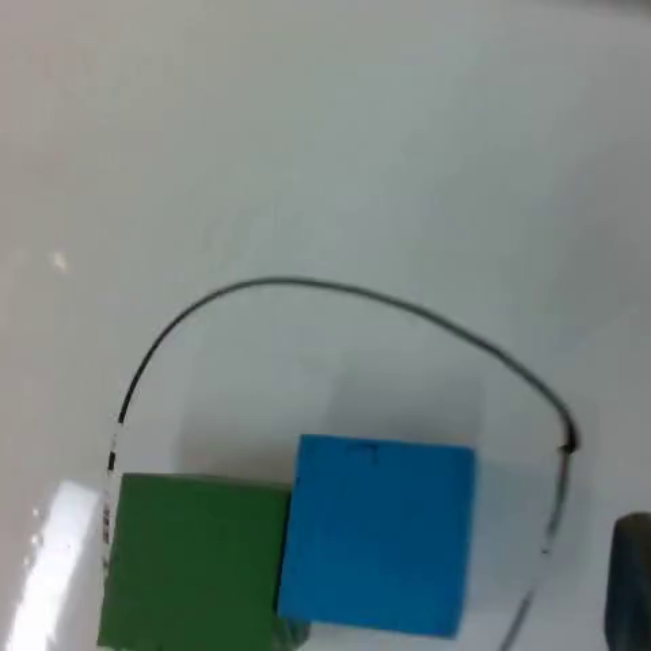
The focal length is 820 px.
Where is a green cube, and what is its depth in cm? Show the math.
Location: (193, 559)
Edges: (111, 561), (280, 563)
Size in pixels = sqrt((280 - 111)^2 + (563 - 561)^2) = 169 px
Actual size: about 5.0 cm
Depth = focal length * actual size / size in pixels = 820 * 5.0 / 169 = 24.3 cm
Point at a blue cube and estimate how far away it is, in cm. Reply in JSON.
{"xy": [379, 532], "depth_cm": 22.1}
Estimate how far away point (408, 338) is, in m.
0.283
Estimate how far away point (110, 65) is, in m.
0.325
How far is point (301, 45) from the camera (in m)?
0.311
